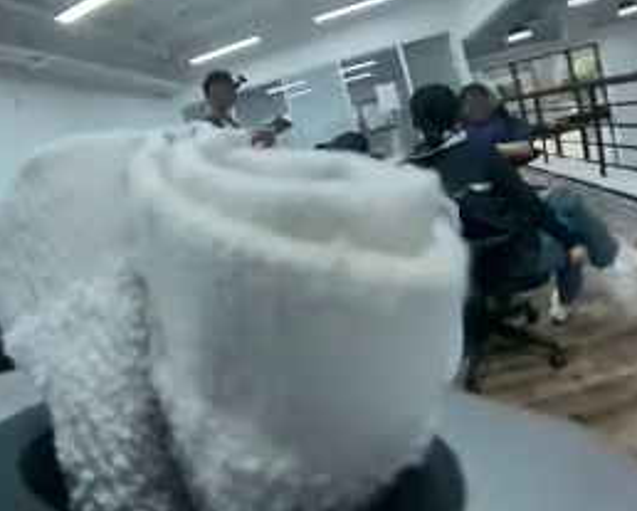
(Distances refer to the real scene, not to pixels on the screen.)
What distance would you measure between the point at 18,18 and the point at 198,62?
10.023ft

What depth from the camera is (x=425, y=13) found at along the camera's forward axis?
5219 mm

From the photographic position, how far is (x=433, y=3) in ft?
16.90

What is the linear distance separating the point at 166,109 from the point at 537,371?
21.190 feet

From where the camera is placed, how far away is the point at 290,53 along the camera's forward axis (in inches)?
216.58

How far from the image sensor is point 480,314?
1659mm

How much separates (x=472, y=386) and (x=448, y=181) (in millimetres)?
843

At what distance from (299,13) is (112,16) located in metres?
3.06

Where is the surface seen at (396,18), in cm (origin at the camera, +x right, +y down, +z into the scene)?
(142.8, -366.3, 526.5)

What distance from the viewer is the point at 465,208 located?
128.4 cm

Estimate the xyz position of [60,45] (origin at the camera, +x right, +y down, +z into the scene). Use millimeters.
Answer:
(-3077, -2481, 3276)

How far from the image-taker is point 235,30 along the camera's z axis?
5386mm

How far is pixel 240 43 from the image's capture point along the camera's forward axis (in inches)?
206.45

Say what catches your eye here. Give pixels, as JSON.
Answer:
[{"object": "cloth", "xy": [262, 319]}]

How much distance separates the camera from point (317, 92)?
5677mm
